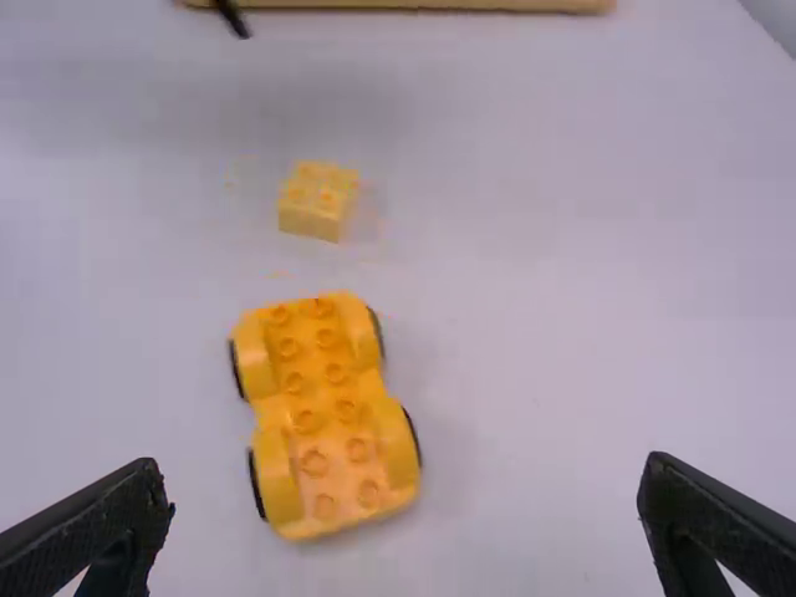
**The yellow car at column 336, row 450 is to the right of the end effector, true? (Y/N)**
N.

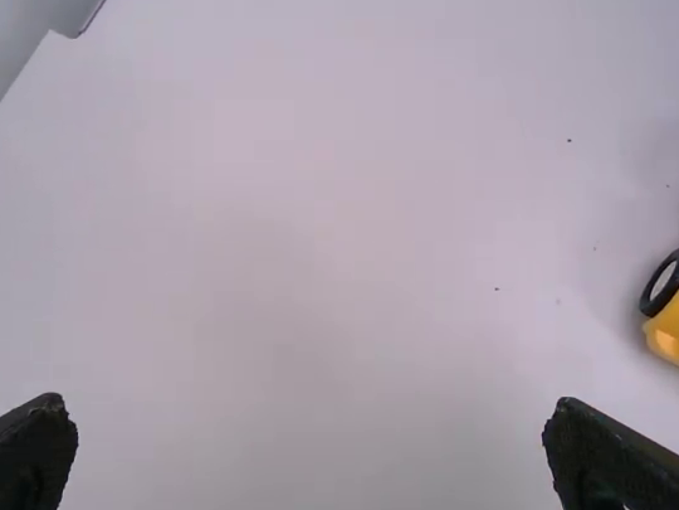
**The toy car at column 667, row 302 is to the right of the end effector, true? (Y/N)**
Y.

